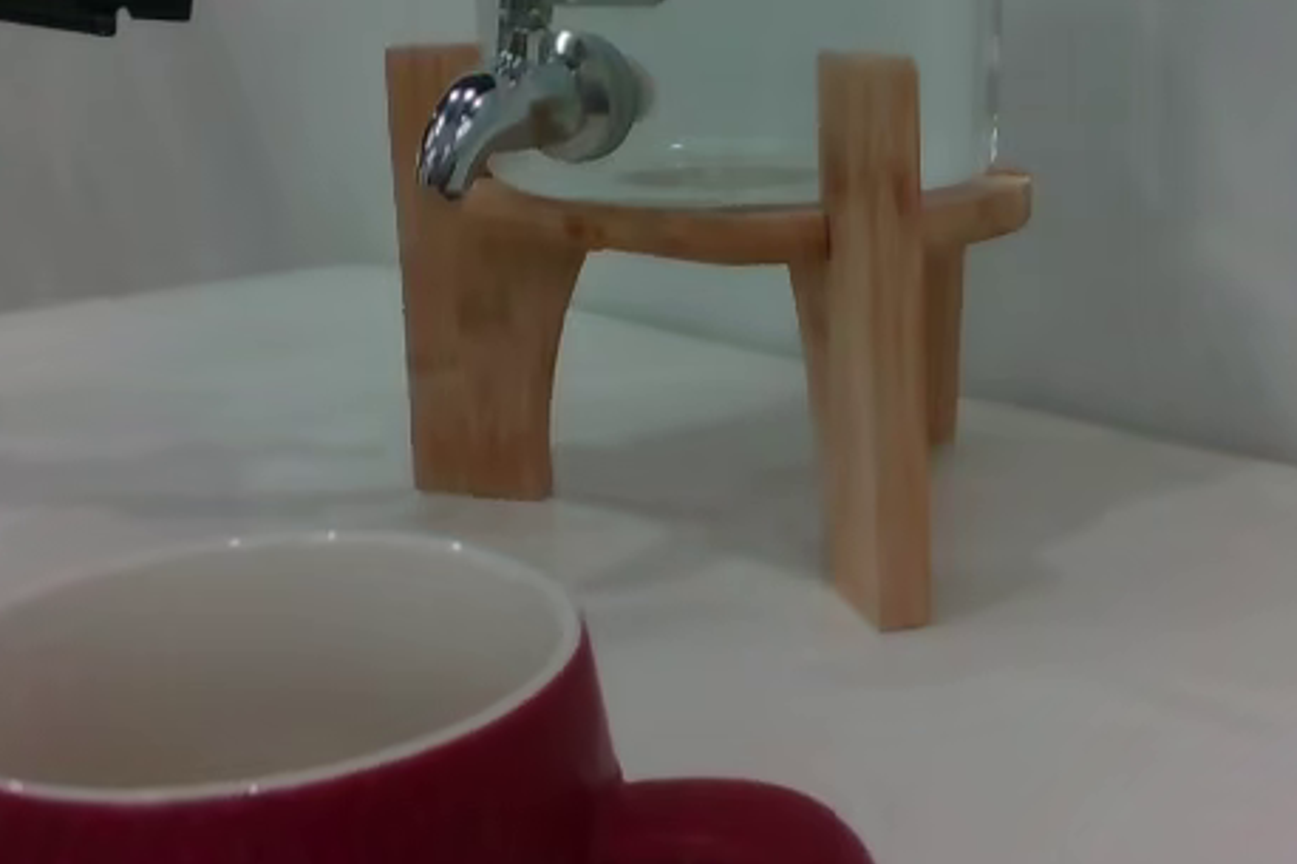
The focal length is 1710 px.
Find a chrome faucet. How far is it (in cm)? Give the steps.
Location: (562, 94)
Opposite edges: (495, 49), (633, 121)
Apparent size = sqrt((633 - 495)^2 + (121 - 49)^2) = 156 px
Physical size ≈ 4.3 cm
Distance from the camera = focal length * physical size / apparent size = 1710 * 4.3 / 156 = 47.1 cm
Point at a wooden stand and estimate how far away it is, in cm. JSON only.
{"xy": [494, 262], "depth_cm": 53.0}
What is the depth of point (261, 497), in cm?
58.5
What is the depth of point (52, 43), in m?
1.16
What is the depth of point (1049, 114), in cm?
63.1
